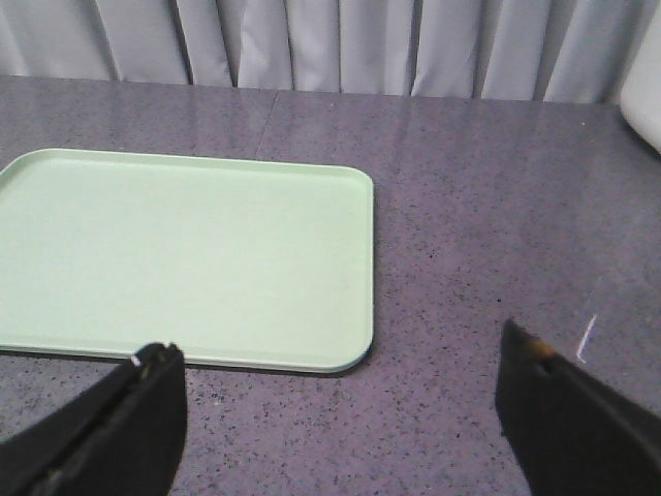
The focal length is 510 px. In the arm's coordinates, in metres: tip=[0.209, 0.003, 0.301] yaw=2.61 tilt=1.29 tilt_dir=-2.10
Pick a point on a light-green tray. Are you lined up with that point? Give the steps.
Light-green tray: at (234, 260)
Spot straight below the gripper: below the picture
Error right in the picture: about -0.085 m
Error up in the picture: about 0.261 m
Picture right, in the arm's axes = (cos(yaw), sin(yaw)) = (cos(2.61), sin(2.61)) = (-0.862, 0.507)
Picture up, in the arm's axes = (-sin(yaw), cos(yaw)) = (-0.507, -0.862)
Move = error right * picture right + error up * picture up = -0.085 * (-0.862, 0.507) + 0.261 * (-0.507, -0.862) = (-0.059, -0.268) m
New position = tip + move = (0.209, 0.003) + (-0.059, -0.268) = (0.150, -0.265) m
Distance to move = sqrt((-0.059)^2 + (-0.268)^2) = 0.274 m
Lined up (within 0.02 m)? 0.274 >= 0.02, so no
